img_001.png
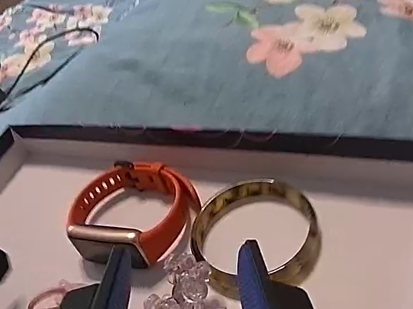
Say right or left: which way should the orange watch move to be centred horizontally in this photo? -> Right
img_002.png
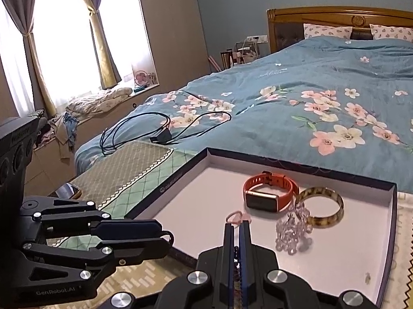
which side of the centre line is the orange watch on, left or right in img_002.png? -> Right
